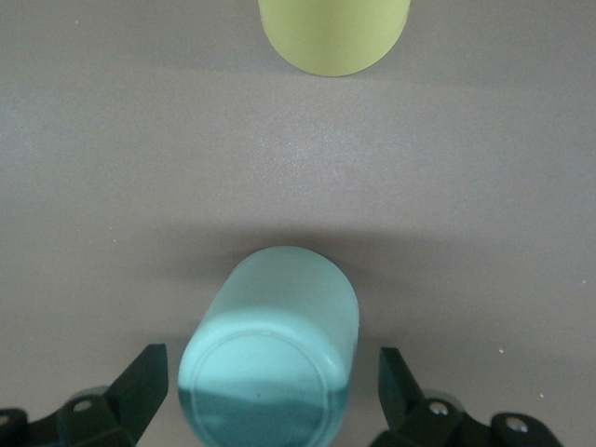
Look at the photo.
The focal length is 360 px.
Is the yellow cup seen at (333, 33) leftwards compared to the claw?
No.

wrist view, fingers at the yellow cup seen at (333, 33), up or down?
Up.

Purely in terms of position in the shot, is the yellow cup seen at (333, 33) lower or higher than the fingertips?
Higher.

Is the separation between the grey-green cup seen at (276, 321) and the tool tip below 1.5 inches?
No.

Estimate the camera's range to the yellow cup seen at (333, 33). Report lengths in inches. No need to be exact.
About 6 inches.

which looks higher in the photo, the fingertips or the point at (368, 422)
The fingertips.

